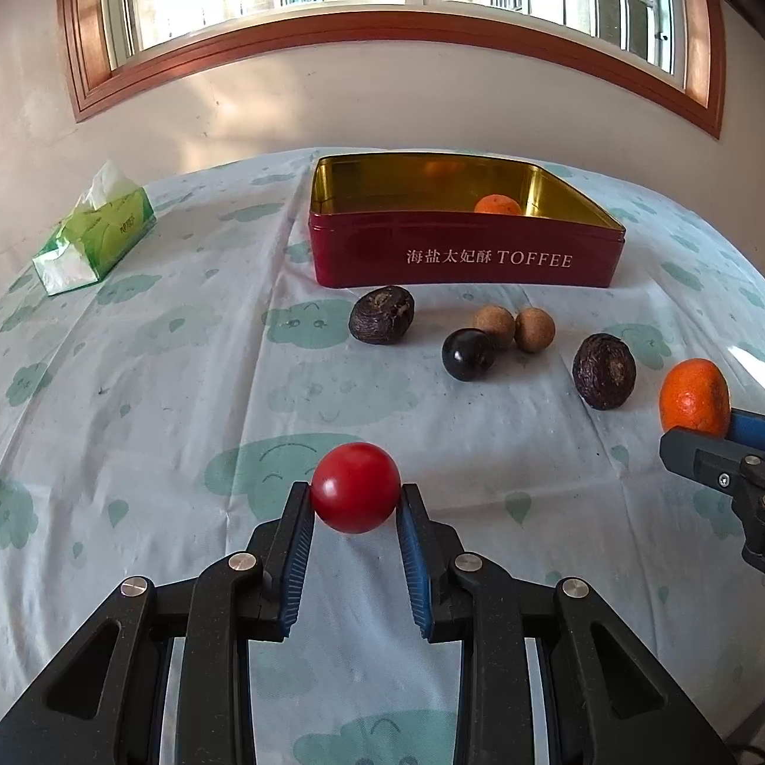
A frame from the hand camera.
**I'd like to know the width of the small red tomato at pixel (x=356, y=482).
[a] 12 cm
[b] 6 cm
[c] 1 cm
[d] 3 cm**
d

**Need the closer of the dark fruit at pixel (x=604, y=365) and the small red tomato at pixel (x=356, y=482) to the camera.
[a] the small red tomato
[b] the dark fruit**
a

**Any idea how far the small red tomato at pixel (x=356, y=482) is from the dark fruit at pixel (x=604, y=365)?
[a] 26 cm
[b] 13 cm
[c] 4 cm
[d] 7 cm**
b

